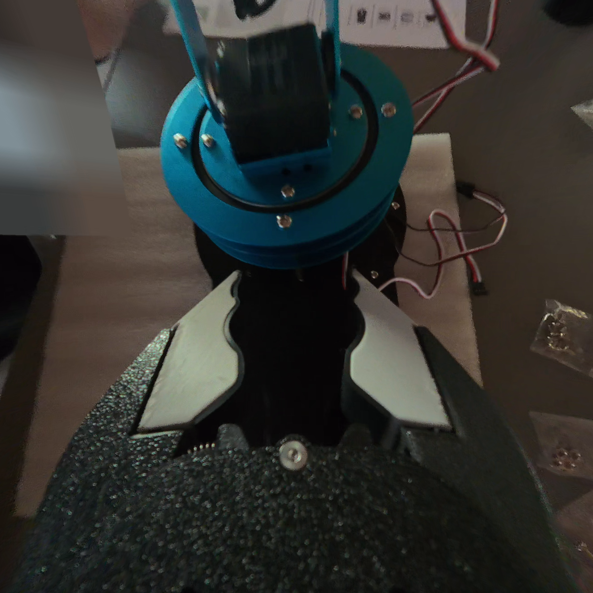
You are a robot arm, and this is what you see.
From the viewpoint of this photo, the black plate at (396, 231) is 18.4 cm away.
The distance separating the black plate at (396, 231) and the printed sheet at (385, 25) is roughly 20.9 cm.
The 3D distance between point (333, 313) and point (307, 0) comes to 30.9 cm.
